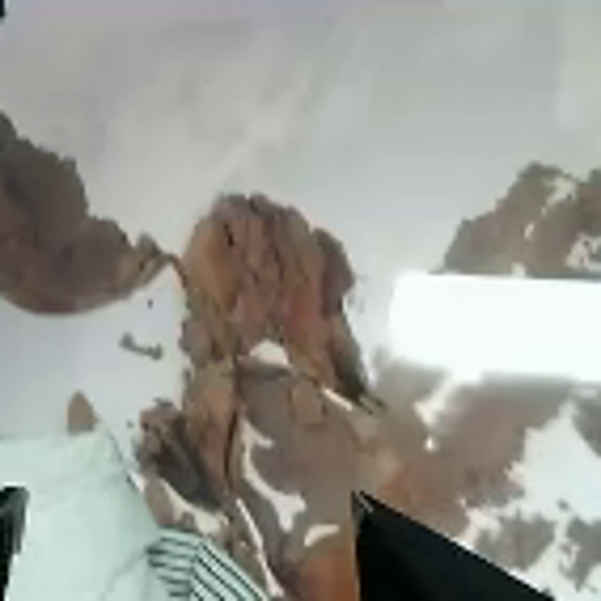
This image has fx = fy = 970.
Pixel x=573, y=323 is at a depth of 450mm.
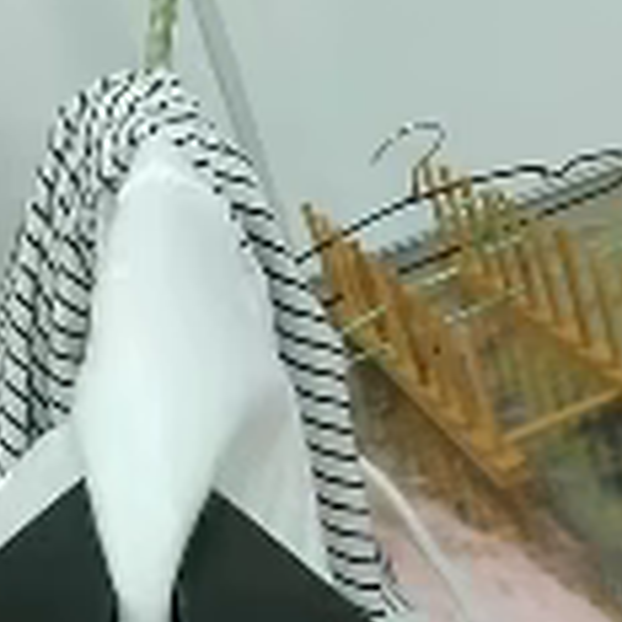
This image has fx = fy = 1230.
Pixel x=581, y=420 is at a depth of 844mm.
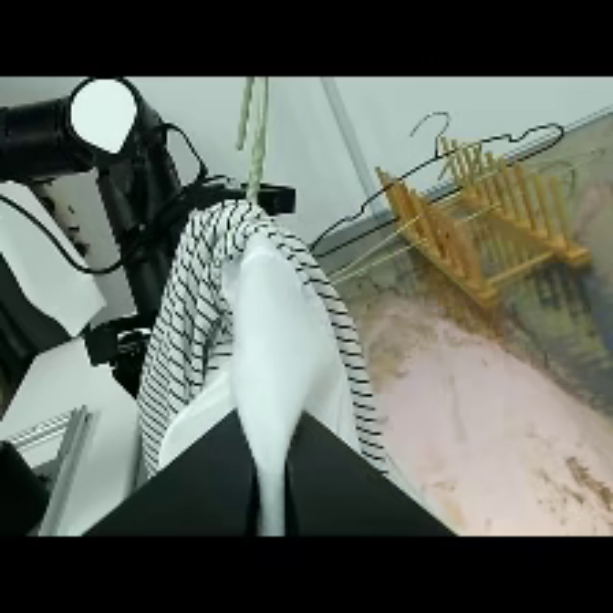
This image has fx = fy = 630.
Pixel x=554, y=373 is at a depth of 568mm.
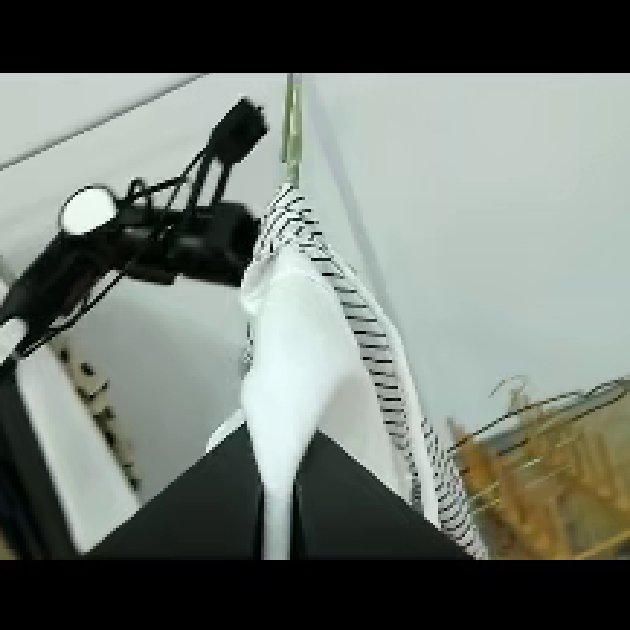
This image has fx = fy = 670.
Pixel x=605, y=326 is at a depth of 1190mm.
